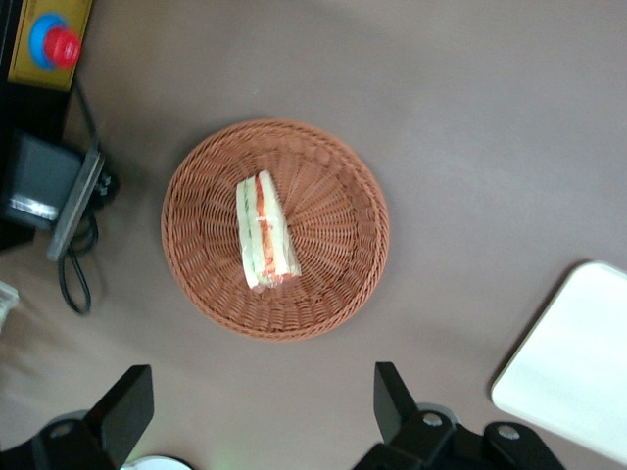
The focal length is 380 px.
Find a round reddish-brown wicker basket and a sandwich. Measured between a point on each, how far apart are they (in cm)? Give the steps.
Round reddish-brown wicker basket: at (333, 175), depth ≈ 50.2 cm
Sandwich: at (265, 230), depth ≈ 44.2 cm
Offset across the image ≈ 11.0 cm
Depth offset = 50.2 − 44.2 = 6.0 cm
Total distance = √(offset across the image² + depth offset²) = √(11.0² + 6.0²) = 12.5 cm
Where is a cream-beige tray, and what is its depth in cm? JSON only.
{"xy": [579, 371], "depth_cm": 57.3}
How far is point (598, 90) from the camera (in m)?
0.475
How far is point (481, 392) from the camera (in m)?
0.595
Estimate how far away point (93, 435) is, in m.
0.106
